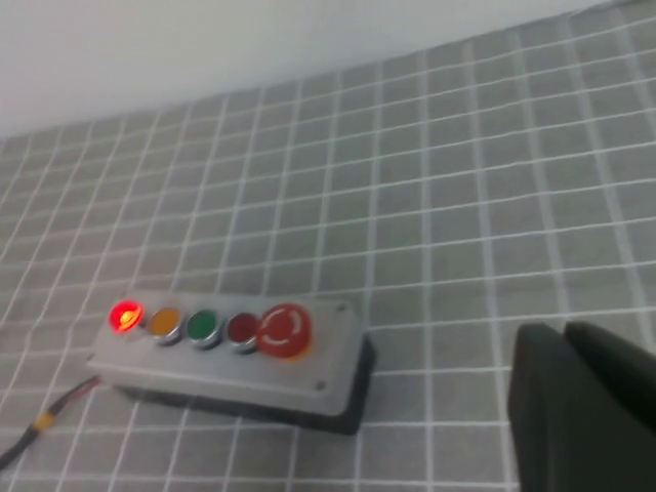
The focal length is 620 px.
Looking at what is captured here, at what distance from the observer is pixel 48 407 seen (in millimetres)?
545

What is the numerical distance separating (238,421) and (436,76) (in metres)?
0.40

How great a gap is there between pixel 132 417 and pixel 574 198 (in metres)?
0.40

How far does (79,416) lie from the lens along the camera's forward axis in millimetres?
526

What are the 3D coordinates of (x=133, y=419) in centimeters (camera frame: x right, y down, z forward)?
(-15.1, 13.5, 50.5)

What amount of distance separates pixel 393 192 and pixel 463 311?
0.15m

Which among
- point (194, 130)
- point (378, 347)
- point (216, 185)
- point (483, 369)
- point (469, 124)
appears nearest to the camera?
point (483, 369)

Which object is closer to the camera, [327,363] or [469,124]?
[327,363]

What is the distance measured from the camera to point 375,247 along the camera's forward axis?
53.0cm

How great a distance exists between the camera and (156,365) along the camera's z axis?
1.464 ft

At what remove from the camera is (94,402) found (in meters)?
0.53

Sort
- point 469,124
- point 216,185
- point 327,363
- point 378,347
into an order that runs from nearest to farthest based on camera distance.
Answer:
point 327,363 < point 378,347 < point 469,124 < point 216,185

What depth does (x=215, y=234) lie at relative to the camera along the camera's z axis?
61.1cm

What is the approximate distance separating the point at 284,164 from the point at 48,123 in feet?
1.35

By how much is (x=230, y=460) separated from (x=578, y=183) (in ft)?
1.13

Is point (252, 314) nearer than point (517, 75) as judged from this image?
Yes

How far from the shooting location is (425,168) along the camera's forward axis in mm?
568

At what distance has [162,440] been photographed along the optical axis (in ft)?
1.58

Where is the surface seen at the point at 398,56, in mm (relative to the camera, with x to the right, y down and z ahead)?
(87, -218, 689)

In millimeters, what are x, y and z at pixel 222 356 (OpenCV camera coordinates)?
(-67, 72, 428)

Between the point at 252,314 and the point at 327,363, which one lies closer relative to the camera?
the point at 327,363

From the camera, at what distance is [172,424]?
19.23 inches

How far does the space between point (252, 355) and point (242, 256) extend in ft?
0.57
